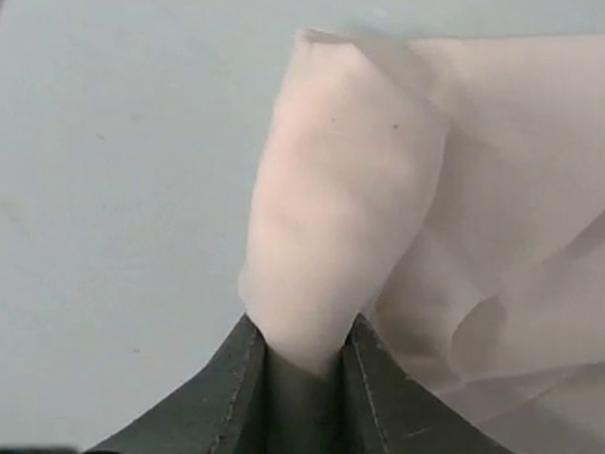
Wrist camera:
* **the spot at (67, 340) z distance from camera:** 176 mm
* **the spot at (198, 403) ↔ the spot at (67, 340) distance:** 92 mm
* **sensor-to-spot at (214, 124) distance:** 160 mm
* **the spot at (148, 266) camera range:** 168 mm
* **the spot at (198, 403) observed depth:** 95 mm
